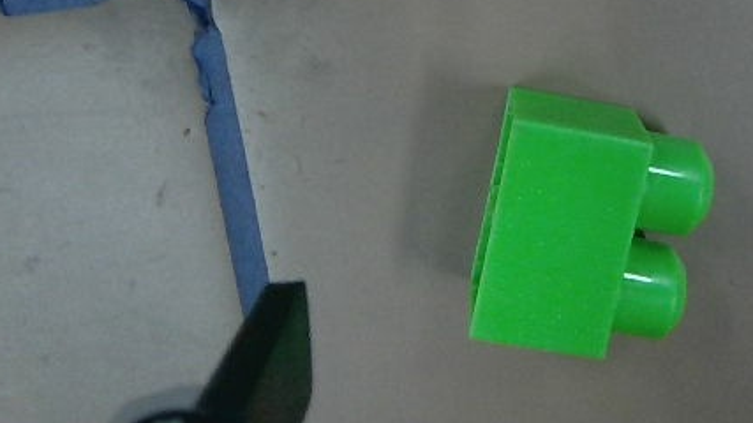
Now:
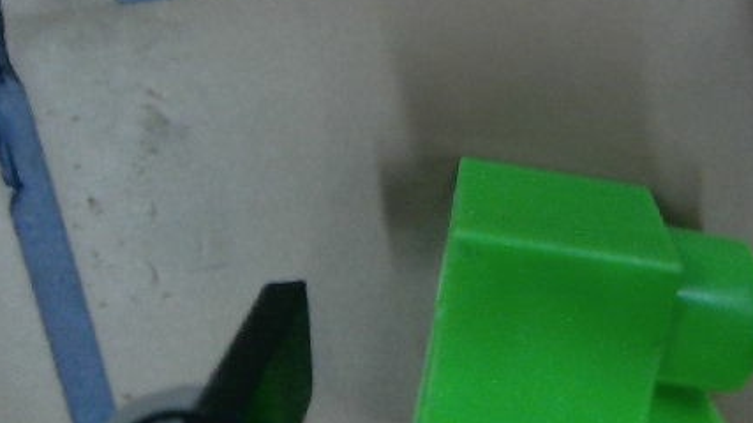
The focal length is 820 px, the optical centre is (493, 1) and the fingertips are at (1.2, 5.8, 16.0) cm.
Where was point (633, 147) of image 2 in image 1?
[623, 81]
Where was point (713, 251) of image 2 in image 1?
[674, 143]
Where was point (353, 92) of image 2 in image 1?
[440, 41]
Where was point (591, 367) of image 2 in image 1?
[596, 210]
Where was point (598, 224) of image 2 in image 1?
[600, 120]
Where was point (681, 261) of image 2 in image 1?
[653, 143]
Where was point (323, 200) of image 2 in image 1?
[417, 114]
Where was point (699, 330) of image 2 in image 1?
[664, 191]
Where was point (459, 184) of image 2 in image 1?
[510, 99]
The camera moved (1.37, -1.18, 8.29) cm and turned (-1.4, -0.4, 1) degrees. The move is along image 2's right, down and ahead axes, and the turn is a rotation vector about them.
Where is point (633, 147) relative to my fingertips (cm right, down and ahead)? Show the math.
Match in image 1: (623, 81)
Lens distortion: small
With the camera's turn undone = (623, 81) rotated by (1.4, 0.4, -1) degrees = (630, 59)
Disparity in y = 59 - 147 = -88 px
Pixels from centre = 59 - 1 = 58 px
Depth = (focal length · move down - pixels from centre · move ahead) / disparity = (820 · (-1.18) - 58 · 8.29) / (-88) = (-967.6 - 480.82) / (-88) = -1448.42 / (-88) = 16.5 cm
Right of the camera = (x - centre x) · depth / focal length = (633 - 493) · 16.5 / 820 = 2.8 cm
Down from the camera = (y - centre y) · depth / focal length = (147 - 1) · 16.5 / 820 = 2.9 cm
From the fingertips = (right, down, depth) - fingertips = (2.8, 2.9, 16.5) - (1.2, 5.8, 16.0) = (1.6, -2.9, 0.5) cm
Between the fingers? no
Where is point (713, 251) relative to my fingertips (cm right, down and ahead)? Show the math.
Match in image 1: (674, 143)
Lens distortion: small
With the camera's turn undone = (674, 143) rotated by (1.4, 0.4, -1) degrees = (682, 119)
Disparity in y = 119 - 251 = -132 px
Pixels from centre = 119 - 1 = 118 px
Depth = (focal length · move down - pixels from centre · move ahead) / disparity = (820 · (-1.18) - 118 · 8.29) / (-132) = (-967.6 - 978.22) / (-132) = -1945.82 / (-132) = 14.7 cm
Right of the camera = (x - centre x) · depth / focal length = (713 - 493) · 14.7 / 820 = 3.9 cm
Down from the camera = (y - centre y) · depth / focal length = (251 - 1) · 14.7 / 820 = 4.5 cm
From the fingertips = (right, down, depth) - fingertips = (3.9, 4.5, 14.7) - (1.2, 5.8, 16.0) = (2.7, -1.3, -1.3) cm
Between the fingers? maybe
